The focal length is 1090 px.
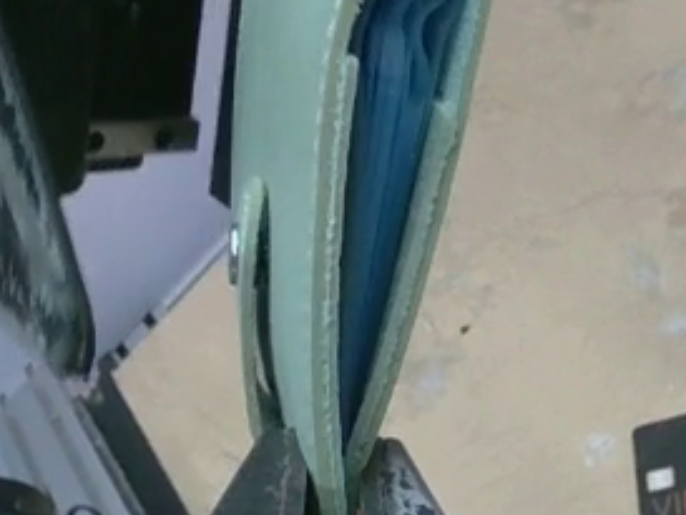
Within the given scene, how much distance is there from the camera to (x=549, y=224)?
583 millimetres

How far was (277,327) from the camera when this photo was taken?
0.131 metres

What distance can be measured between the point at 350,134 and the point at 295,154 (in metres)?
0.011

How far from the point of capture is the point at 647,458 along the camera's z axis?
0.452m

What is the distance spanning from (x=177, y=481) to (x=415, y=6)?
55.7 centimetres

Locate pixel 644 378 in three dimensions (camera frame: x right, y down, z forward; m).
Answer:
(0.136, 0.055, 0.490)

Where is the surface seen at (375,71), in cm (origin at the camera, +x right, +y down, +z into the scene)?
(0.4, -2.0, 11.8)

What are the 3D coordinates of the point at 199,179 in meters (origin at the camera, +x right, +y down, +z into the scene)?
(-0.103, -0.056, 0.793)

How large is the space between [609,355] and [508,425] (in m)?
0.058

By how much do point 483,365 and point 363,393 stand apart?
17.07 inches

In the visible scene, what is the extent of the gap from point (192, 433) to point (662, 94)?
0.336 meters

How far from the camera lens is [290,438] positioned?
13.1 centimetres

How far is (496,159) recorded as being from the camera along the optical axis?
638 mm

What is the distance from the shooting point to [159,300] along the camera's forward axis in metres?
0.801

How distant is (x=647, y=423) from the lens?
18.68 inches

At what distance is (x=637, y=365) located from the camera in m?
0.496

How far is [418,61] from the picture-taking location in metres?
0.118
